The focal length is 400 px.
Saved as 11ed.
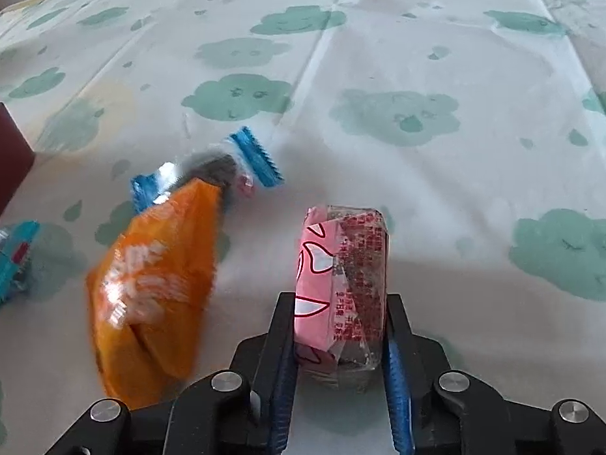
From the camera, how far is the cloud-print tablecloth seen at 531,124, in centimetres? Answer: 19.5 centimeters
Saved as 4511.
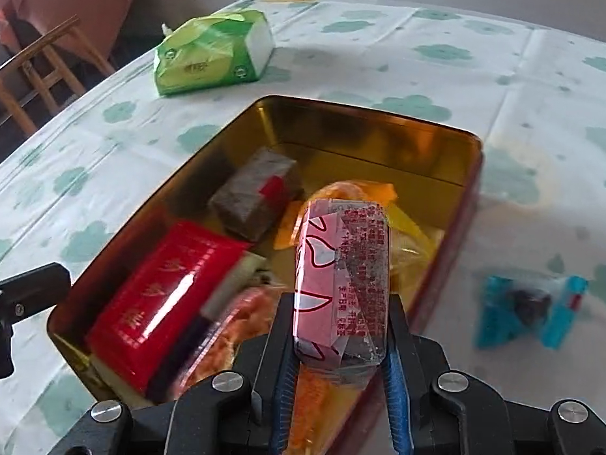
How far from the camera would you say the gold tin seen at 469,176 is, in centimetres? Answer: 21.1 centimeters
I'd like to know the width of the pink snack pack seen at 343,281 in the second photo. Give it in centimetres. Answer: 2.5 centimeters
